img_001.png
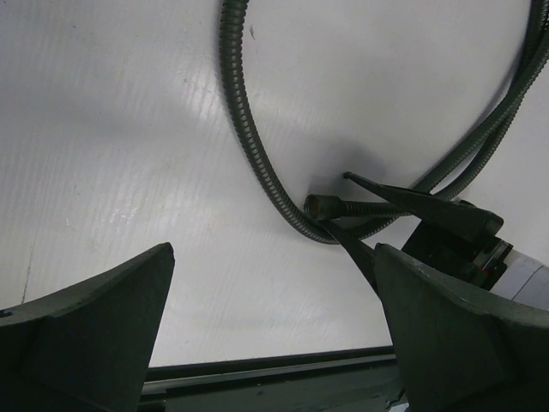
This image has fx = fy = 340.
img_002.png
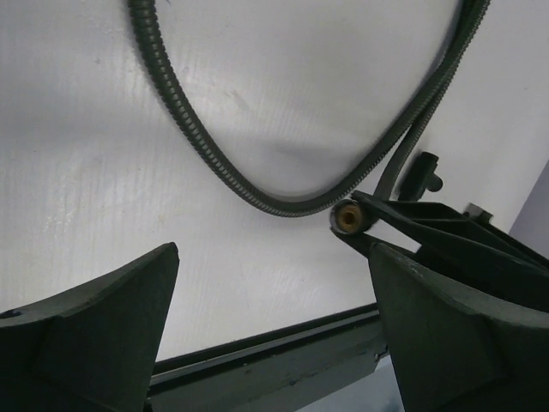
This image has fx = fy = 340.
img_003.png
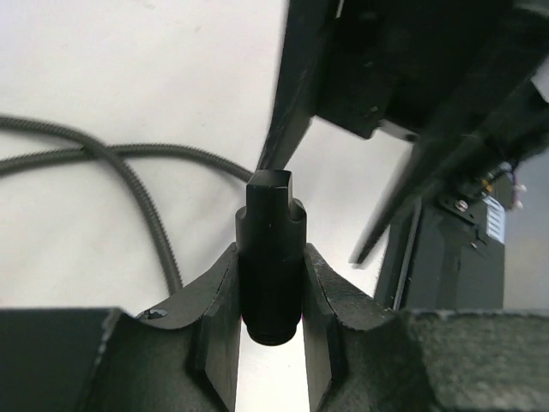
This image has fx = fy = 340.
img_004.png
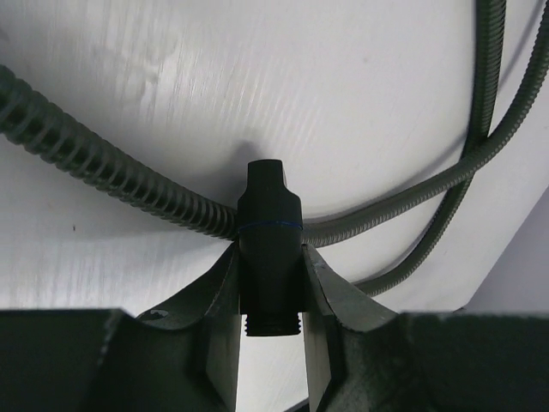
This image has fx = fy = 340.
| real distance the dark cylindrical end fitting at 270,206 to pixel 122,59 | 56 mm |
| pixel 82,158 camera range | 87 mm |
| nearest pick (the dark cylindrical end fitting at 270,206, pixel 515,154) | the dark cylindrical end fitting at 270,206 |
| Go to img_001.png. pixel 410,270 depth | 109 mm |
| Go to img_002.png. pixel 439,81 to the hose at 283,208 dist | 201 mm |
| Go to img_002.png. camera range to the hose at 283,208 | 280 mm |
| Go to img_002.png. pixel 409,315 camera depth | 103 mm |
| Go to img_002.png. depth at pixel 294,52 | 234 mm |
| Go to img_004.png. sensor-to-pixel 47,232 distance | 96 mm |
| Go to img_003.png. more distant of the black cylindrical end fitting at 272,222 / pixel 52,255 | pixel 52,255 |
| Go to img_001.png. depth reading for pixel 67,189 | 192 mm |
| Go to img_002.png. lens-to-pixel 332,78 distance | 263 mm |
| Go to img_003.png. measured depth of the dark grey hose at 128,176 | 321 mm |
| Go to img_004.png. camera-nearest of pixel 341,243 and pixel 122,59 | pixel 122,59 |
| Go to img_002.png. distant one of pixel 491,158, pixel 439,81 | pixel 491,158 |
